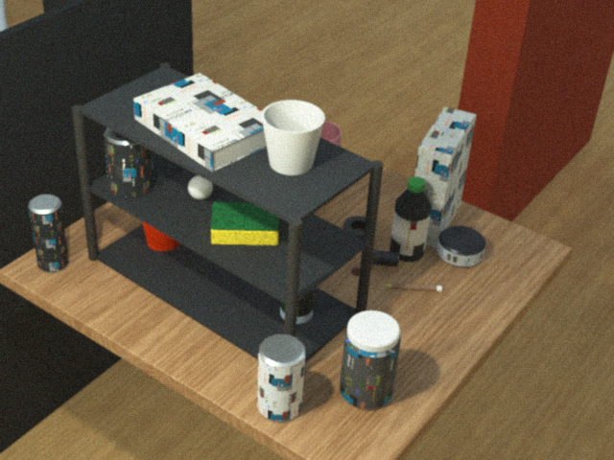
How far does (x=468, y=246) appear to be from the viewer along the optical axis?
174.1 cm

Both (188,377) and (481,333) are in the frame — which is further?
(481,333)

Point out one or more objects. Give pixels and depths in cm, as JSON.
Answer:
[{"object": "ball", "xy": [200, 188], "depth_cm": 158.3}, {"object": "battery", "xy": [386, 258], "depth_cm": 172.6}]

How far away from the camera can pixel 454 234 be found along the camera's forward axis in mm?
1768

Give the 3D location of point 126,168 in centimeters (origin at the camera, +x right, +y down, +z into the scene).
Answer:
(-28.8, -9.9, 156.2)

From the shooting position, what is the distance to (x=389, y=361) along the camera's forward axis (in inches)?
55.73

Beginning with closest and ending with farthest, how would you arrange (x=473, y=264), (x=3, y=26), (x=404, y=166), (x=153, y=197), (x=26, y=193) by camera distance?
(x=153, y=197) → (x=473, y=264) → (x=26, y=193) → (x=3, y=26) → (x=404, y=166)

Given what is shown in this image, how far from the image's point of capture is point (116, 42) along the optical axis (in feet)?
6.451

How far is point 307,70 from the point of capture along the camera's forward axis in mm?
3664

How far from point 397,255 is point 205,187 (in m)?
0.371

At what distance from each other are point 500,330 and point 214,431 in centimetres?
88.9

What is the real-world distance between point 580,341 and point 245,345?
1.304 meters

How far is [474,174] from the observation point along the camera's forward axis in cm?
269.5

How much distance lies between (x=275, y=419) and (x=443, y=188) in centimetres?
52.7

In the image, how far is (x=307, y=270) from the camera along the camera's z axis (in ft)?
4.853

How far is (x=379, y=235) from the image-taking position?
1813 millimetres

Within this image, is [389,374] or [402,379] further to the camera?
[402,379]

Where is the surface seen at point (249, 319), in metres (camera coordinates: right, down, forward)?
(-0.093, 0.147, 1.604)
